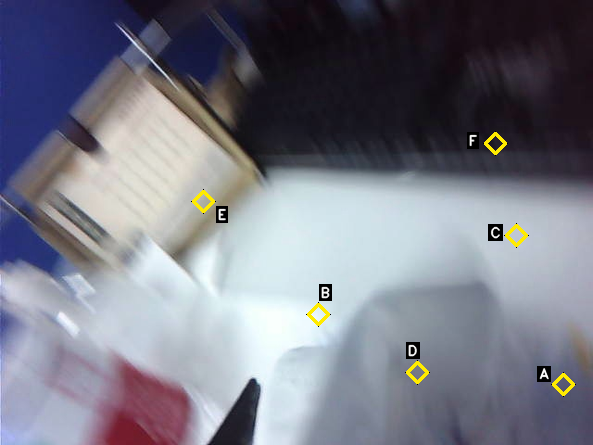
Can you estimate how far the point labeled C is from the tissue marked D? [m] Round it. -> about 0.09 m
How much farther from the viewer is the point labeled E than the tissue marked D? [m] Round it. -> about 0.21 m
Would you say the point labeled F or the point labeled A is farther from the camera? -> the point labeled F
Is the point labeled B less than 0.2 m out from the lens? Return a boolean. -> false
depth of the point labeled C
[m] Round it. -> about 0.21 m
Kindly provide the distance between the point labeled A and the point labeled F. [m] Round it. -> about 0.11 m
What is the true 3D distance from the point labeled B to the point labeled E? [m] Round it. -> about 0.19 m
